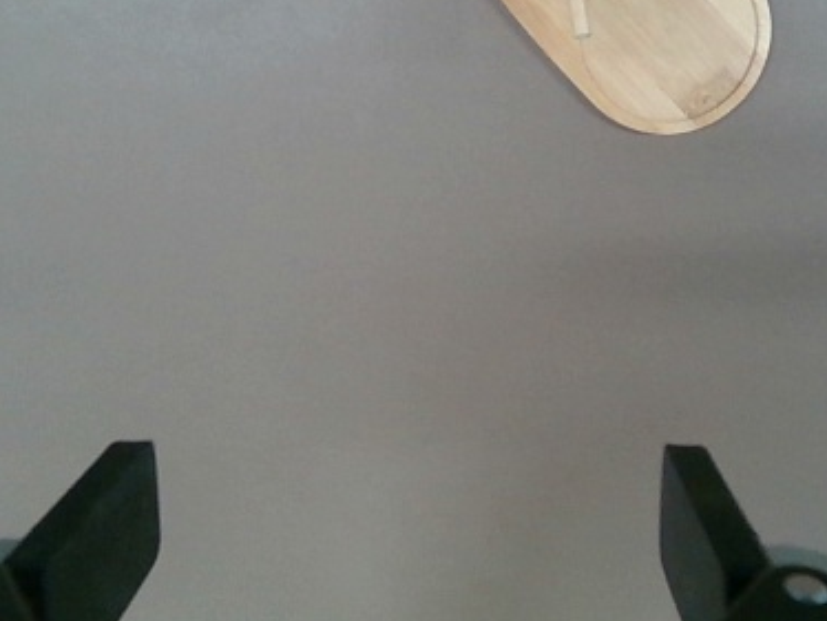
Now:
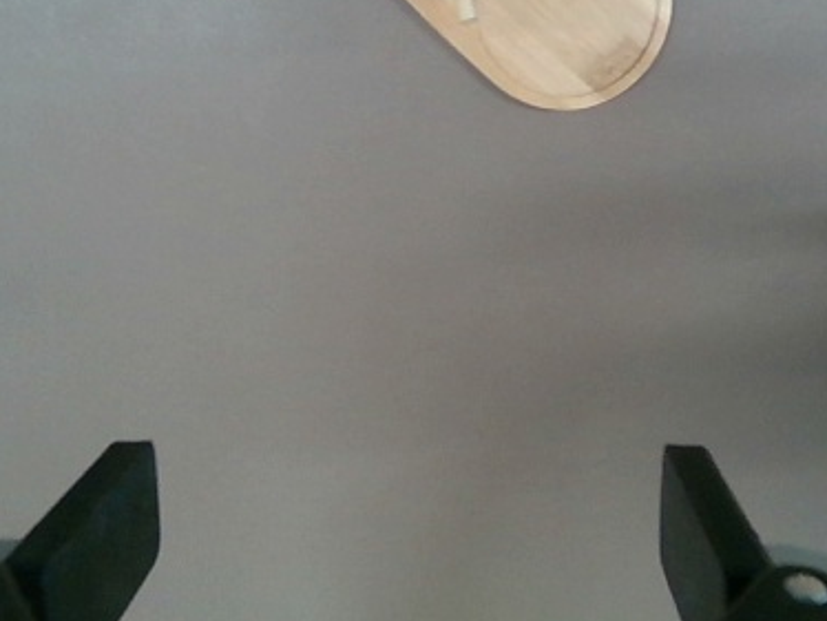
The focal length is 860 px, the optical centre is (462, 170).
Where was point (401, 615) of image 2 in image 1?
[456, 615]
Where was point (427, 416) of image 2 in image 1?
[500, 420]
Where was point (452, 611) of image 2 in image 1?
[506, 617]
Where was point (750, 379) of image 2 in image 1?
[822, 415]
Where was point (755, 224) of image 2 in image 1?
out of view
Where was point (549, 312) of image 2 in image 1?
[627, 330]
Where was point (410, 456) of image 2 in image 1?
[479, 458]
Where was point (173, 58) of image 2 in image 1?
[293, 57]
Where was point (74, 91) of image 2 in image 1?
[200, 81]
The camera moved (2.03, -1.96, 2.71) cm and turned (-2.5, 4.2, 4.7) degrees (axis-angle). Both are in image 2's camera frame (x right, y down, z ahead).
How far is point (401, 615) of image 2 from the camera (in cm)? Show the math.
Same point in image 1: (456, 615)
Lens distortion: small
Corrected for the turn = (456, 615) rotated by (2.5, -4.2, -4.7) degrees = (428, 571)
Disparity in y = 571 − 615 = -44 px
Pixels from centre = 571 − 170 = 401 px
Depth = (focal length × move down − pixels from centre × move ahead) ÷ disparity = (860 × (-1.96) − 401 × 2.71) ÷ (-44) = (-1685.6 − 1086.71) ÷ (-44) = -2772.31 ÷ (-44) = 63.0 cm
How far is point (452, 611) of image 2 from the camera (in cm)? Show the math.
Same point in image 1: (506, 617)
Lens distortion: small
Corrected for the turn = (506, 617) rotated by (2.5, -4.2, -4.7) degrees = (477, 567)
Disparity in y = 567 − 611 = -44 px
Pixels from centre = 567 − 170 = 397 px
Depth = (focal length × move down − pixels from centre × move ahead) ÷ disparity = (860 × (-1.96) − 397 × 2.71) ÷ (-44) = (-1685.6 − 1075.87) ÷ (-44) = -2761.47 ÷ (-44) = 62.8 cm
